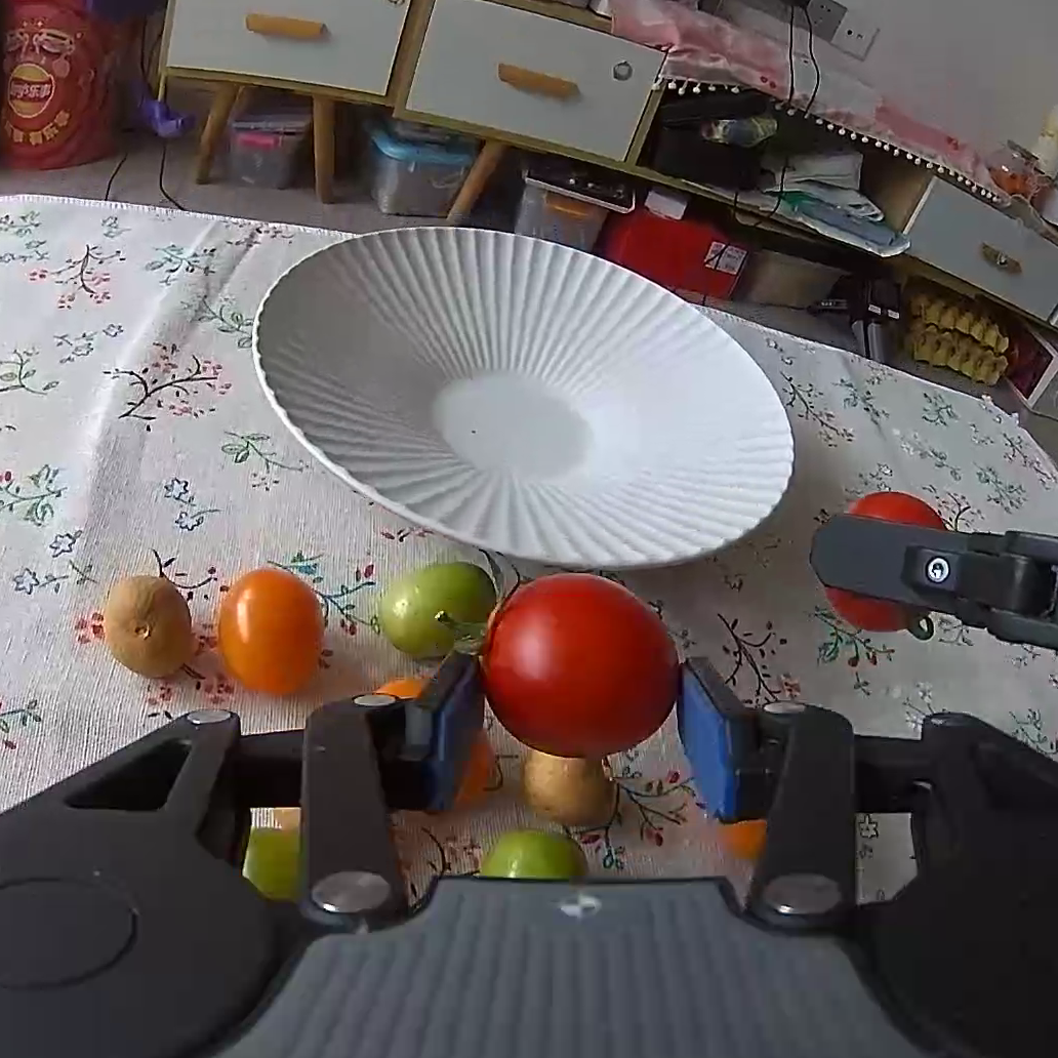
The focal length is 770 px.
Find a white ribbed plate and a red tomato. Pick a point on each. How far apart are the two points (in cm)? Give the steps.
White ribbed plate: pixel (513, 392), depth ≈ 31.8 cm
Red tomato: pixel (581, 669), depth ≈ 13.2 cm
Gap across the image ≈ 7.9 cm
Depth gap = 31.8 − 13.2 = 18.6 cm
Straight-line distance = √(gap across the image² + depth gap²) = √(7.9² + 18.6²) = 20.2 cm
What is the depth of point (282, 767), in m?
0.093
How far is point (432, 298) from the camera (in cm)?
32.3
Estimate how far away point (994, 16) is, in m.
1.182
